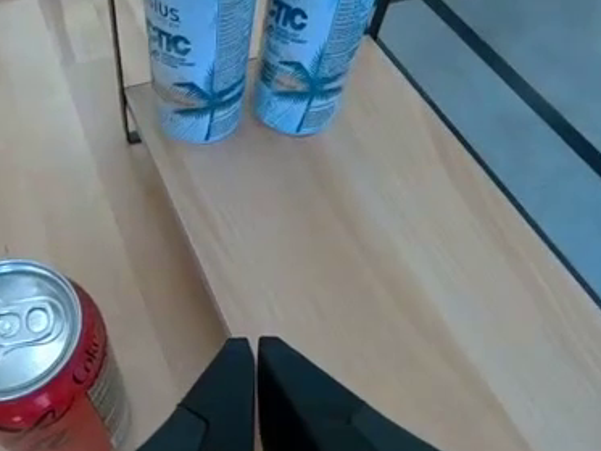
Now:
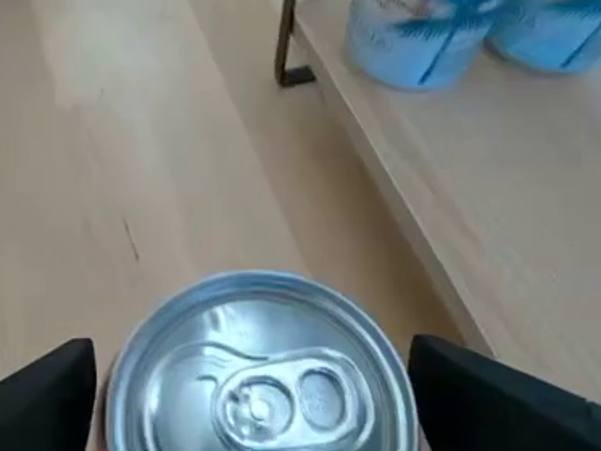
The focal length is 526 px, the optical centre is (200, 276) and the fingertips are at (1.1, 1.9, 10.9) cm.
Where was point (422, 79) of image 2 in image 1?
[206, 138]
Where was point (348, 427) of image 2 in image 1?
[48, 331]
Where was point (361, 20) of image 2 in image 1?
[161, 103]
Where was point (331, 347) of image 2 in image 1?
[47, 295]
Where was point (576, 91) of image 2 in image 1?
[311, 146]
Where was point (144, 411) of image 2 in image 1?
out of view
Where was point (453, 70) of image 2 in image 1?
[224, 131]
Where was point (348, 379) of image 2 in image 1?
[52, 310]
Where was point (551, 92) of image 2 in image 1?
[295, 147]
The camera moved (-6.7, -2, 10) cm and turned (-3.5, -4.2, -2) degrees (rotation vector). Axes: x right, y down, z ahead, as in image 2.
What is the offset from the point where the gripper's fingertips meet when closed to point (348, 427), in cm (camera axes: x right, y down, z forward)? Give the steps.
In image 1: (48, 331)
Lens distortion: small
Corrected for the turn = (48, 331) rotated by (3.5, 4.2, 2) degrees = (88, 293)
Shift in x = 88 - 348 = -260 px
Pixels from centre = 88 - 200 = -112 px
Depth = (focal length · move right - pixels from centre · move ahead) / shift = (526 · (-6.7) - (-112) · 10) / (-260) = (-3524.2 - (-1120)) / (-260) = -2404.2 / (-260) = 9.2 cm
Right of the camera = (x - centre x) · depth / focal length = (348 - 200) · 9.2 / 526 = 2.6 cm
Down from the camera = (y - centre y) · depth / focal length = (427 - 276) · 9.2 / 526 = 2.6 cm
Offset = (right, down, depth) - fingertips = (2.6, 2.6, 9.2) - (1.1, 1.9, 10.9) = (1.5, 0.7, -1.7) cm
Between the fingers? yes
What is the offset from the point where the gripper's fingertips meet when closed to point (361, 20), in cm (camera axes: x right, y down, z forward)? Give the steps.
In image 1: (161, 103)
Lens distortion: small
Corrected for the turn = (161, 103) rotated by (3.5, 4.2, 2) degrees = (206, 66)
Shift in x = 206 - 361 = -155 px
Pixels from centre = 206 - 200 = 6 px
Depth = (focal length · move right - pixels from centre · move ahead) / shift = (526 · (-6.7) - 6 · 10) / (-155) = (-3524.2 - 60) / (-155) = -3584.2 / (-155) = 23.1 cm
Right of the camera ≈ 7.2 cm
Down from the camera ≈ -11.4 cm
Offset = (right, down, depth) - fingertips = (7.2, -11.4, 23.1) - (1.1, 1.9, 10.9) = (6.1, -13.3, 12.2) cm
Between the fingers? no
